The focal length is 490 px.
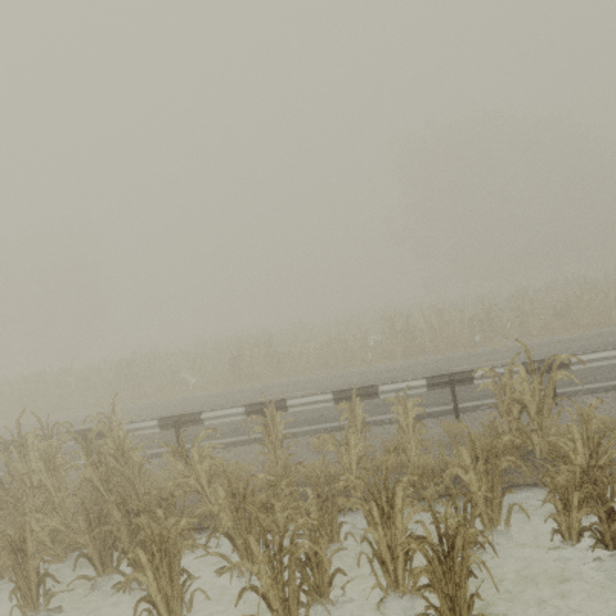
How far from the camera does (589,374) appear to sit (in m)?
11.1

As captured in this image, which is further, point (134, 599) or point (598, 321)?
point (598, 321)

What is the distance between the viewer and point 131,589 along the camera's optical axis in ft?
19.5

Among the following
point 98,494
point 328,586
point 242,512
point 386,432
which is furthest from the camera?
point 386,432

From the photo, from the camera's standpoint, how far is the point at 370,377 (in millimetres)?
15113

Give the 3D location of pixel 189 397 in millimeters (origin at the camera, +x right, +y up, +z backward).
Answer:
(-4310, -3347, -17836)

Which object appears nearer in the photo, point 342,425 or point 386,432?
point 386,432

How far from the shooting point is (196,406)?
1527cm

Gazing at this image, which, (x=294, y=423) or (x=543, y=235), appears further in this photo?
(x=543, y=235)

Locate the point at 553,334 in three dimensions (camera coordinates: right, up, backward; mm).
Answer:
(9611, -1117, -18857)

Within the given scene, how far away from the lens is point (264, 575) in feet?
15.8

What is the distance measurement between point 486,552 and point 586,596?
1145 mm

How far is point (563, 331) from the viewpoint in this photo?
18.8 m

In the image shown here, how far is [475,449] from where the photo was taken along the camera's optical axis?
5.98 m

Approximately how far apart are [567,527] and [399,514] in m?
2.12

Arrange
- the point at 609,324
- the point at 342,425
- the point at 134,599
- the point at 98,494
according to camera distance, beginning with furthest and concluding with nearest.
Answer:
1. the point at 609,324
2. the point at 342,425
3. the point at 98,494
4. the point at 134,599

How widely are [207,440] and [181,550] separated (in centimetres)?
606

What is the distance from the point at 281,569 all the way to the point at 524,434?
442cm
